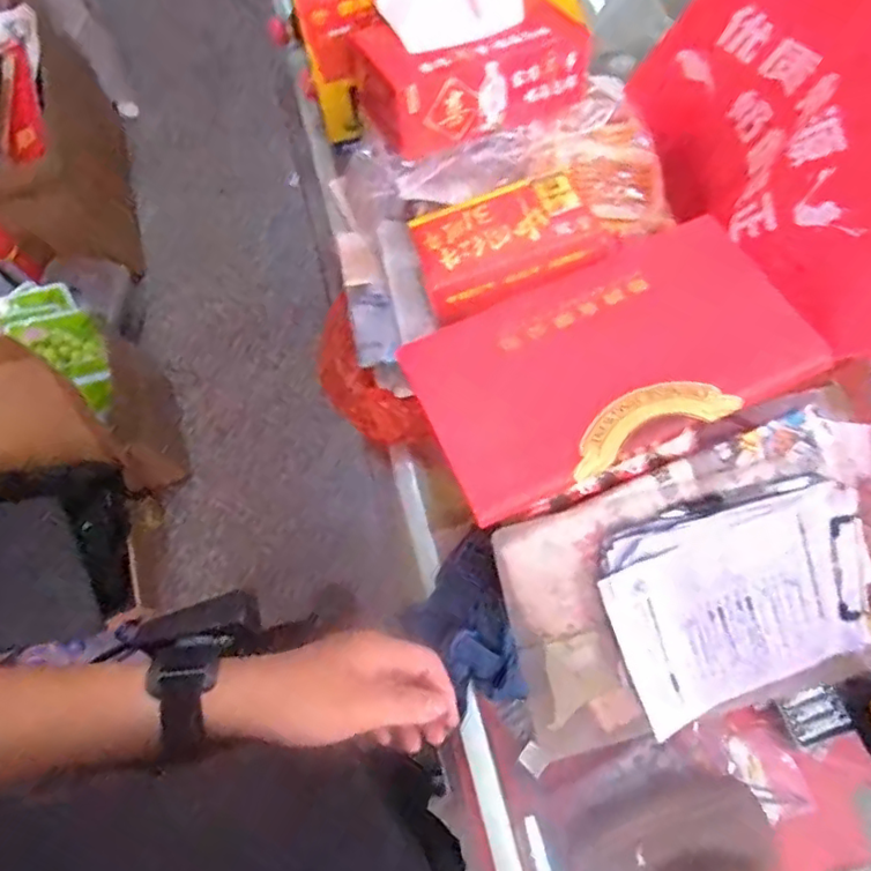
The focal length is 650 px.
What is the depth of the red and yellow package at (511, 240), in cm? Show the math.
Edges: (428, 301), (613, 237)
Real size ≈ 17.1 cm
Size in the image = √((613 - 428)² + (301 - 237)²) = 196 px
Distance from the camera = focal length × real size / size in the image = 650 × 17.1 / 196 = 56.7 cm
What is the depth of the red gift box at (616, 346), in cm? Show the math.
Edges: (439, 443), (776, 288)
Real size ≈ 30.3 cm
Size in the image = √((776 - 439)² + (443 - 288)²) = 371 px
Distance from the camera = focal length × real size / size in the image = 650 × 30.3 / 371 = 53.1 cm
